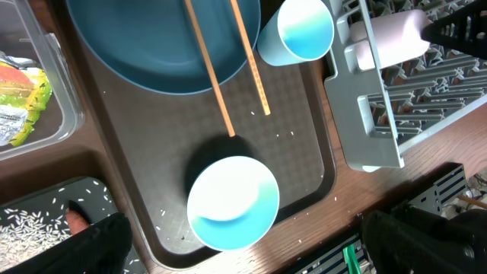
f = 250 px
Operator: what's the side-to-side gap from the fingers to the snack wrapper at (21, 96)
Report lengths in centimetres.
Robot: 20.8 centimetres left.
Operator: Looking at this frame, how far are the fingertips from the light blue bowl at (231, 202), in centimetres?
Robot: That's about 26.2 centimetres.
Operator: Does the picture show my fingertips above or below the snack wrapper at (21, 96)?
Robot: In the picture, the fingertips are below the snack wrapper at (21, 96).
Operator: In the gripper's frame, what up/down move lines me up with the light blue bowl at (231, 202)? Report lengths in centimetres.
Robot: Move 16.4 centimetres down.
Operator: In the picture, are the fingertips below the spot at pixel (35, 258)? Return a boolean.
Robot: False.
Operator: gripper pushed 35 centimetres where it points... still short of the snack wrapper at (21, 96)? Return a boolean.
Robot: false
